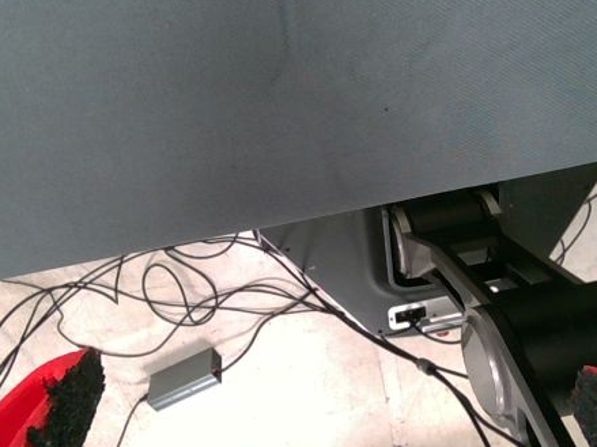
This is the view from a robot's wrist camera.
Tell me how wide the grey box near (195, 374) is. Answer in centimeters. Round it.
9cm
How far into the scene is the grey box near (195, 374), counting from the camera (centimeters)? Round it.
142cm
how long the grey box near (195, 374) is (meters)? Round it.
0.22m
